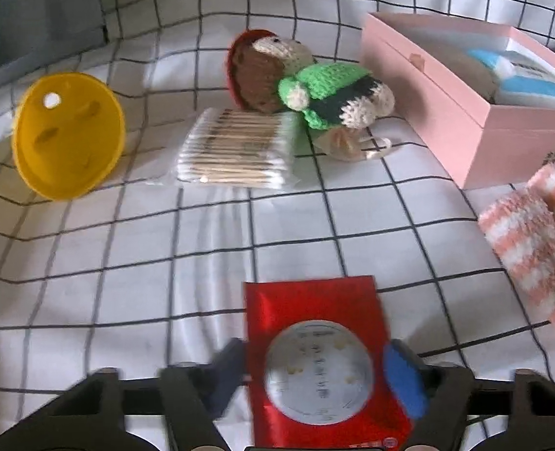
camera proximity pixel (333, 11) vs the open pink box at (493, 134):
the open pink box at (493, 134)
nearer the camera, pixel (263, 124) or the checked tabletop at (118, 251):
the checked tabletop at (118, 251)
